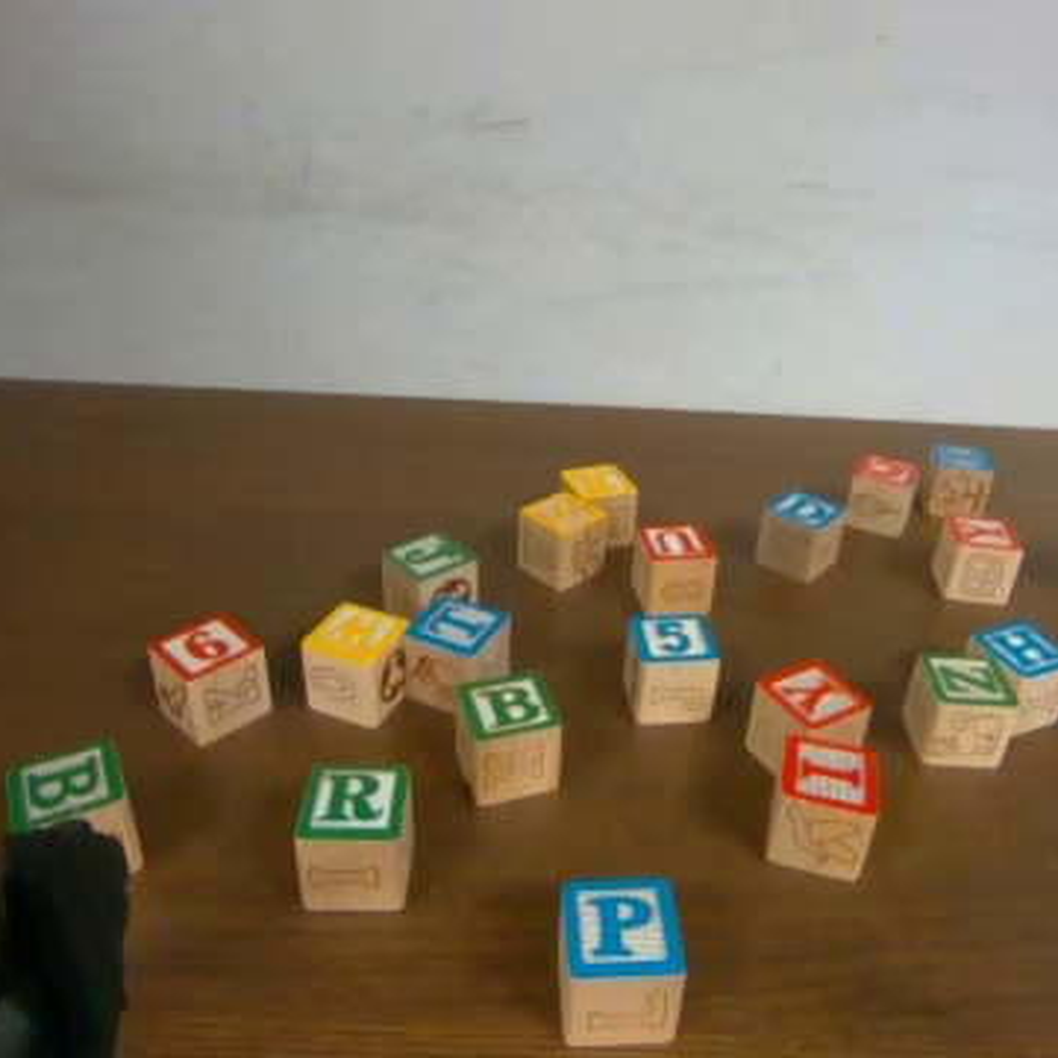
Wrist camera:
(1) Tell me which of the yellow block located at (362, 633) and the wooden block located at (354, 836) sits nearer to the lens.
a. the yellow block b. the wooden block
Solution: b
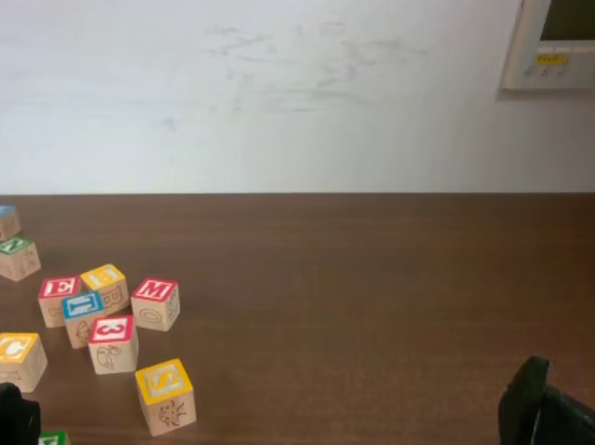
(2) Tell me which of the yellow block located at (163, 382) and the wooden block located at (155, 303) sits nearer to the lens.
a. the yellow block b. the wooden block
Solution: a
